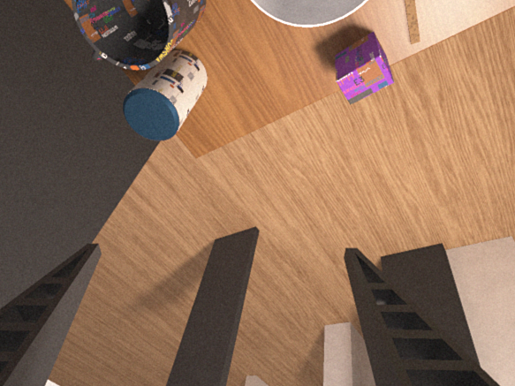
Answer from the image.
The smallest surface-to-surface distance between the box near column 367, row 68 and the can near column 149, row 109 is 16.7 centimetres.
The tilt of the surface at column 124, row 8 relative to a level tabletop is 90 degrees.
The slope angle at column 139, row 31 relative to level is 90 degrees.
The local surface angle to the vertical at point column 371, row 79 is 90 degrees.
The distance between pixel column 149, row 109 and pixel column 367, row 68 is 23.1 centimetres.
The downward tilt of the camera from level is 47 degrees.
